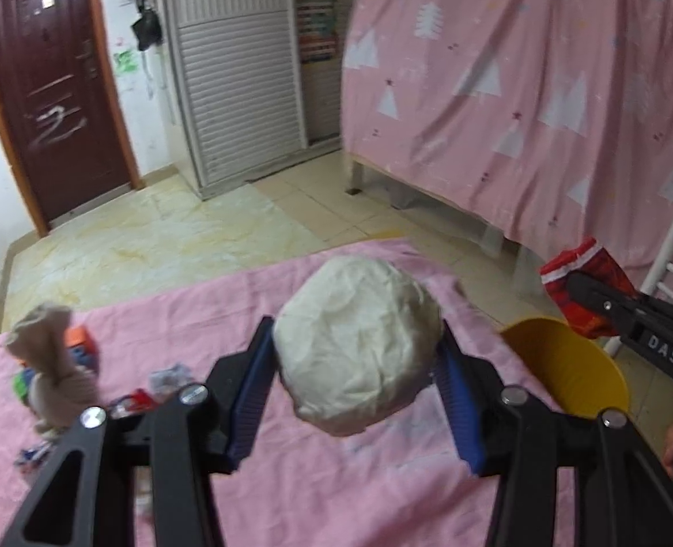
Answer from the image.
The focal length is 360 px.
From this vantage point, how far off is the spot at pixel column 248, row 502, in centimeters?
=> 20 centimeters
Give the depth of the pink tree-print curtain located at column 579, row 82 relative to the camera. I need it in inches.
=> 33 inches
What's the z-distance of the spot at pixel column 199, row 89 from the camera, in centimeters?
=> 162 centimeters
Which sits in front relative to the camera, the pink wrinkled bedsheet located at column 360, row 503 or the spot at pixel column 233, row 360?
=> the spot at pixel column 233, row 360
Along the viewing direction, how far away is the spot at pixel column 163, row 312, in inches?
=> 13 inches
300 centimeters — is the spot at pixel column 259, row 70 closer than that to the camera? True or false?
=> true
